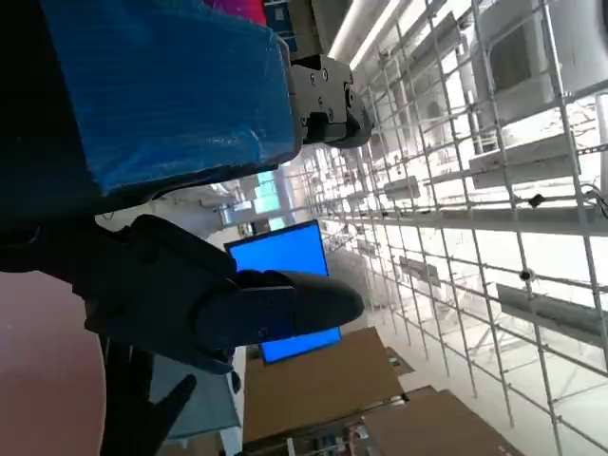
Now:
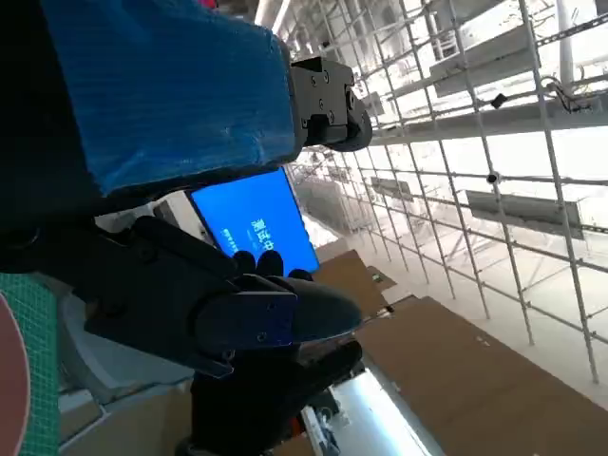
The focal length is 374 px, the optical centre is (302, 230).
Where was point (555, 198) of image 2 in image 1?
[592, 305]
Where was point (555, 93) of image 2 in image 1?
[595, 200]
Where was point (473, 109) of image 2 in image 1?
[510, 205]
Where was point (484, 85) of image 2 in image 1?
[523, 183]
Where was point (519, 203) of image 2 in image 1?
[552, 305]
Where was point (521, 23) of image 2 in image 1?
[562, 131]
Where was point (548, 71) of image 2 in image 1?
[588, 179]
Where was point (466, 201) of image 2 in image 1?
[496, 295]
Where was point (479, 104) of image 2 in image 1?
[516, 200]
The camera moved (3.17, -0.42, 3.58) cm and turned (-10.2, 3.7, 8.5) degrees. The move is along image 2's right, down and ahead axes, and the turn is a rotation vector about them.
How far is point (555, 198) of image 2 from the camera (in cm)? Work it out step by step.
Same point in image 1: (592, 305)
Lens distortion: small
With the camera's turn undone = (592, 305) rotated by (10.2, -3.7, -8.5) degrees = (555, 197)
Disparity in y = 197 - 198 = -1 px, too small to triangulate
Depth ~ 283.6 cm
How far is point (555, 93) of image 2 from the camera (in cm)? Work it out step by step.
Same point in image 1: (595, 200)
Lens distortion: small
With the camera's turn undone = (595, 200) rotated by (10.2, -3.7, -8.5) degrees = (556, 93)
Disparity in x = 556 - 555 = 1 px, too small to triangulate
Depth ~ 242.0 cm
